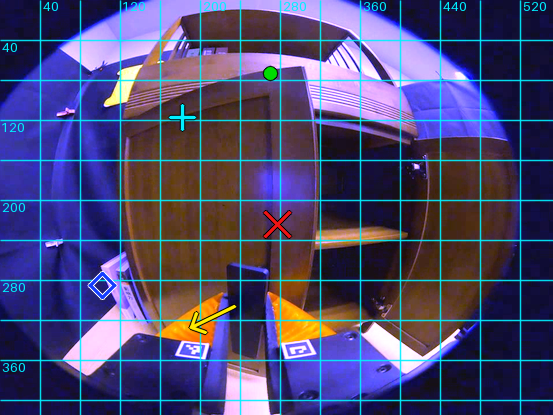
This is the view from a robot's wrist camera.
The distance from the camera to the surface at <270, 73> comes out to 5 inches.
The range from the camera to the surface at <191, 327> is 3 inches.
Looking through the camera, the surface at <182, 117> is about 6 inches away.
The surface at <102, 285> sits 21 inches from the camera.
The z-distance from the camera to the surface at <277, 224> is 6 inches.
